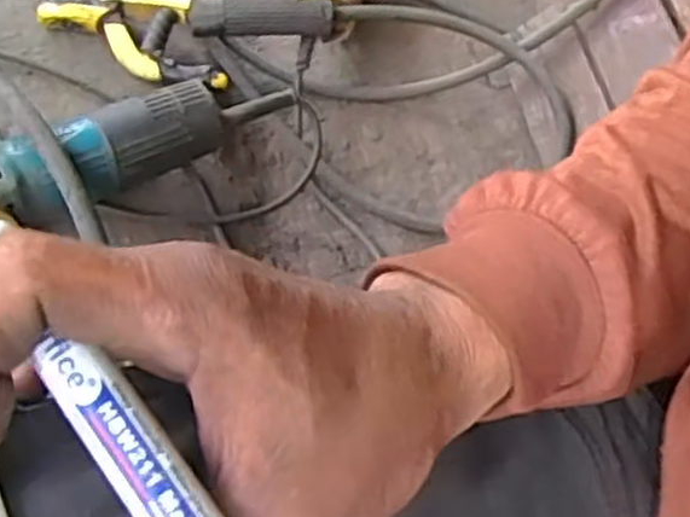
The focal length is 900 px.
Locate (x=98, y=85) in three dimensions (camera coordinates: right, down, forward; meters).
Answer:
(-0.205, -0.145, 0.743)

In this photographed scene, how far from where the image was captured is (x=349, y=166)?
0.80m

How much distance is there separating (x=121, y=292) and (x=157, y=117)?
0.48 metres

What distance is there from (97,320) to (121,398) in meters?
0.02

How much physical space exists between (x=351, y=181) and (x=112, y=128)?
23.0 centimetres

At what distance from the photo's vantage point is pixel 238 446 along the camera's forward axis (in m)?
0.20

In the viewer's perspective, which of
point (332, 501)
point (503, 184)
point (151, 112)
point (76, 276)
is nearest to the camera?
point (76, 276)

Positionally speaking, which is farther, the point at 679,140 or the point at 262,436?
the point at 679,140

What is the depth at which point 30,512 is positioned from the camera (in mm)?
215

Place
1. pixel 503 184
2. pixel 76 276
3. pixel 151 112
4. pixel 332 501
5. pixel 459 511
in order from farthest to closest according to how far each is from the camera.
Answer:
pixel 151 112, pixel 503 184, pixel 459 511, pixel 332 501, pixel 76 276

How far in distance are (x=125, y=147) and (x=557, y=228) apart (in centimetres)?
44.2

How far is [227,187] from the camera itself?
0.73 meters

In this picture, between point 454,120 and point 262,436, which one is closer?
point 262,436

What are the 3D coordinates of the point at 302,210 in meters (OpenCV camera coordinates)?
(-0.036, -0.040, 0.766)

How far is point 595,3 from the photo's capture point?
813mm

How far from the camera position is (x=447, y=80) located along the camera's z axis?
0.83m

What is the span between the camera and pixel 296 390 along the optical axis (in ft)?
0.68

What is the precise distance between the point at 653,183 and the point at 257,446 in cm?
15.9

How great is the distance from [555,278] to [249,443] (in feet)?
0.35

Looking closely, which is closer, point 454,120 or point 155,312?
point 155,312

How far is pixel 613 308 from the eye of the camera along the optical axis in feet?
0.87

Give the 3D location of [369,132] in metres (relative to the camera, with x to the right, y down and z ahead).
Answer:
(0.022, -0.116, 0.831)

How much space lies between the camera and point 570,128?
792mm
